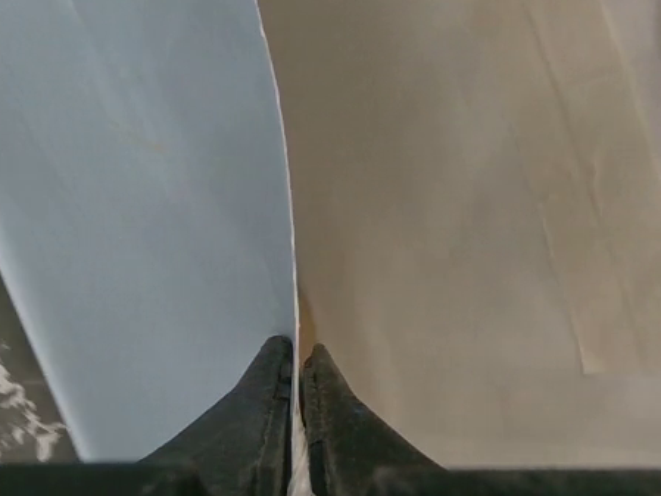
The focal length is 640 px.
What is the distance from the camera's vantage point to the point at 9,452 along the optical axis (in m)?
0.369

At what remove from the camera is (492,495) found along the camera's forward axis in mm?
32

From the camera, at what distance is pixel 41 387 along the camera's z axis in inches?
15.25

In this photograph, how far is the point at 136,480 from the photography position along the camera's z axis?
33mm

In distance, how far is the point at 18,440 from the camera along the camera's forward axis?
372 millimetres
